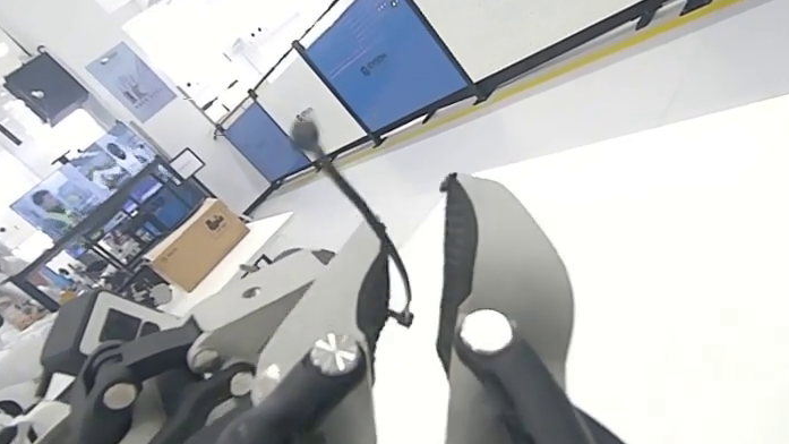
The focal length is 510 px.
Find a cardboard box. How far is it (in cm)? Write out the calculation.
Position in the image: (193, 252)
Opposite edges: (164, 278), (231, 210)
Apparent span = √((231 - 164)² + (278 - 210)²) = 95 px
True span ≈ 29.6 cm
Depth = focal length · true span / apparent span = 510 · 29.6 / 95 = 158.9 cm
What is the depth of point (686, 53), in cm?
189.9
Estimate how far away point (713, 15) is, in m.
1.965
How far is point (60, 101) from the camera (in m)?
3.768
